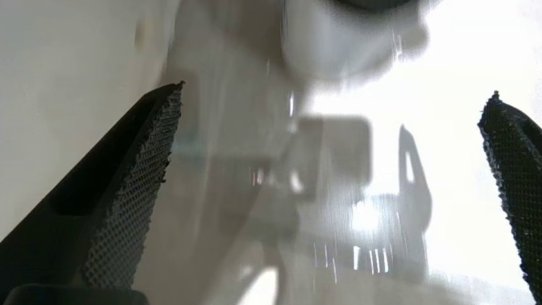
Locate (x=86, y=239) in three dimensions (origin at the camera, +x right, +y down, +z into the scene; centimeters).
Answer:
(-3.0, 1.4, 7.0)

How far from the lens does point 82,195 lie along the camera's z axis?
7.9 cm

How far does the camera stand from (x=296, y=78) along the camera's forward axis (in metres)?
0.281

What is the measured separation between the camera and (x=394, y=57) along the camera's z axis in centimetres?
27.9

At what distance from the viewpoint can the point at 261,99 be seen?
28.3 centimetres

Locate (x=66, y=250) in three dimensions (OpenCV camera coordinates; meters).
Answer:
(-0.032, 0.015, 0.068)

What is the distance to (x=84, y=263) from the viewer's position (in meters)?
0.067

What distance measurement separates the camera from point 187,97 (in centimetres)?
29.0

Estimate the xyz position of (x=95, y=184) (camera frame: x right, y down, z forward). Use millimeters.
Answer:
(-34, 6, 82)

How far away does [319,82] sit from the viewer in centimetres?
27.8

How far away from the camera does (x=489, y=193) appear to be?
10.42 inches

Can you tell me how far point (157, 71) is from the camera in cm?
29.0
